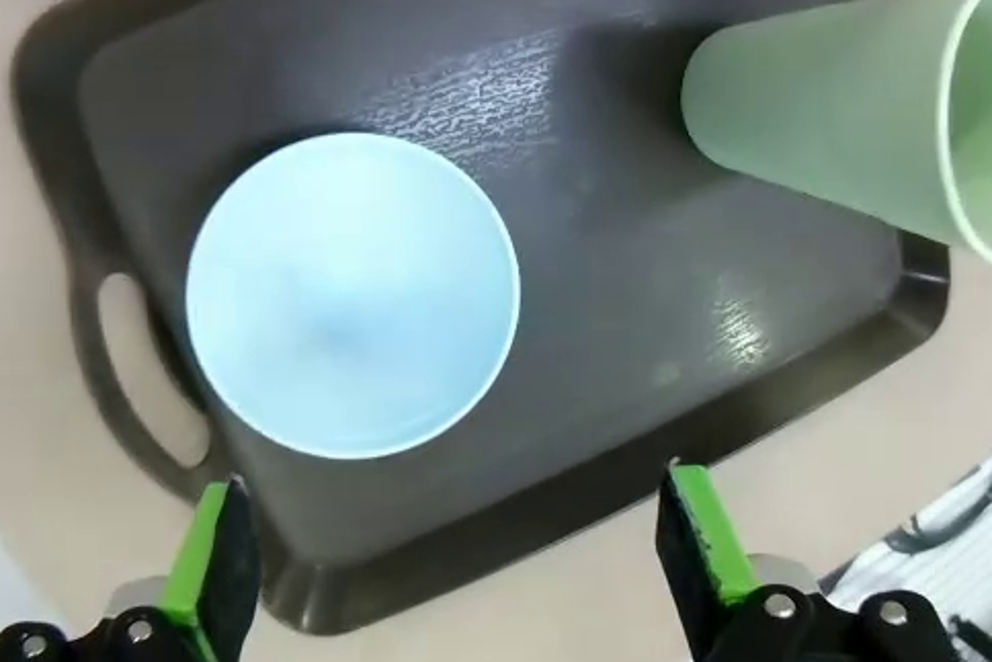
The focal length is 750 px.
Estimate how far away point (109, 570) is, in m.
0.300
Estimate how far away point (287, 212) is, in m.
0.250
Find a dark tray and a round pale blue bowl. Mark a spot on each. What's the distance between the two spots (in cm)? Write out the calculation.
Dark tray: pixel (505, 11), depth: about 29.1 cm
Round pale blue bowl: pixel (353, 271), depth: about 28.0 cm
Offset in the image plane: about 12.1 cm
Depth offset = 29.1 - 28.0 = 1.1 cm
Straight-line distance = sqrt(offset in the image plane^2 + depth offset^2) = sqrt(12.1^2 + 1.1^2) = 12.1 cm
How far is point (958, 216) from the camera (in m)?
0.178
